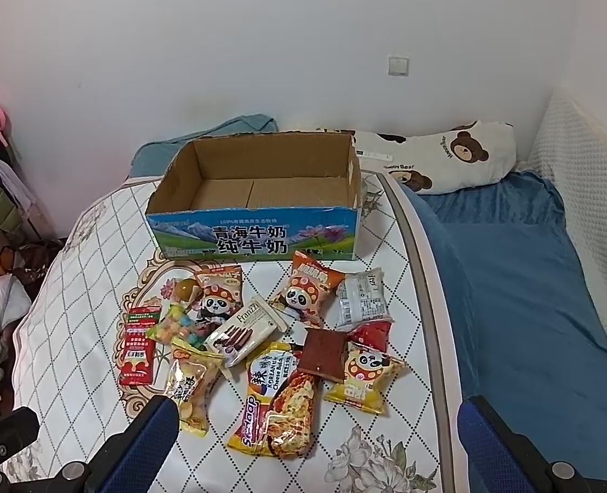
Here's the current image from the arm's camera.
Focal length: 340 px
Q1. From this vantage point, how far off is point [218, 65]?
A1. About 123.2 cm

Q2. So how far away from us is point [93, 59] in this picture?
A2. About 114.6 cm

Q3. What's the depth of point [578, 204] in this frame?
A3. About 93.4 cm

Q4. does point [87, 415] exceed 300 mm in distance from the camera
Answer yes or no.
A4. Yes

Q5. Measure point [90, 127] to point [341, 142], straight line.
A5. About 145.5 cm

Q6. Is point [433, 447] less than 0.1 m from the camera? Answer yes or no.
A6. No

